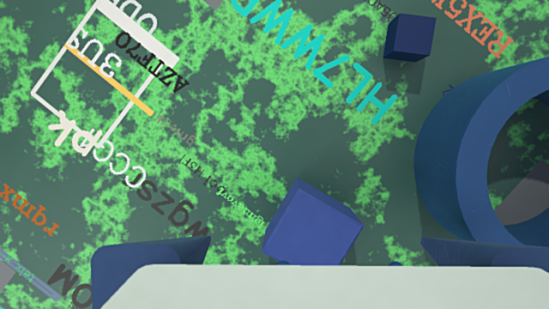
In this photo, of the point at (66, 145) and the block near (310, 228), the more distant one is the point at (66, 145).
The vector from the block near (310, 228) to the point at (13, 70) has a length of 7.7 inches.
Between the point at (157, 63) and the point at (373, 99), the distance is 5.0 inches.
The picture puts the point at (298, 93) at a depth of 7.5 inches.
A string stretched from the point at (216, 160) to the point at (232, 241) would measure 2.0 inches.
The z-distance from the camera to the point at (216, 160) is 7.7 inches.
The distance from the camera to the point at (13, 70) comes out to 7.7 inches.
